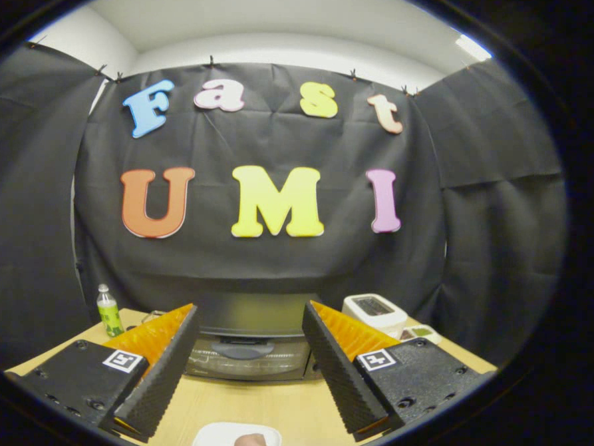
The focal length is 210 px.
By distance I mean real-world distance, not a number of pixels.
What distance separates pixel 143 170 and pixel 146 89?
20.61 inches

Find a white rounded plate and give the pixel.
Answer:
(220, 439)

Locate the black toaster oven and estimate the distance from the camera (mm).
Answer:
[251, 339], 319 mm

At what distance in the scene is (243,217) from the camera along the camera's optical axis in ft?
2.445

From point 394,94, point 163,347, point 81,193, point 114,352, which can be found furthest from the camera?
point 394,94

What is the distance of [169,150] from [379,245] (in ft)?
3.162

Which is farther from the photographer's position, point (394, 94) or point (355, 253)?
point (394, 94)

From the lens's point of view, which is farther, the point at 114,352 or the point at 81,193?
the point at 81,193

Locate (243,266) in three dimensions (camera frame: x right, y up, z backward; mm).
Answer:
(-186, -178, -726)

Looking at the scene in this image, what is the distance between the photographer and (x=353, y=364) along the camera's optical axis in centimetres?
7.0

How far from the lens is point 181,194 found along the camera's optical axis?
697 mm

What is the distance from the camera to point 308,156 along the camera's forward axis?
2.718 feet

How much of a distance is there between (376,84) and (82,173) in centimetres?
165.3

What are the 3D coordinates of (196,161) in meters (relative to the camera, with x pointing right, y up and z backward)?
(-0.370, 0.272, -0.716)

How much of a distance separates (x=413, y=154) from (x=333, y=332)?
1144 mm

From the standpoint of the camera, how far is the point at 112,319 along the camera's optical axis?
1.180 feet

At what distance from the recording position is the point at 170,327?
0.308 feet

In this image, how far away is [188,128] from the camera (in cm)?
70.8

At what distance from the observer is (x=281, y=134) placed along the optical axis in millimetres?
804
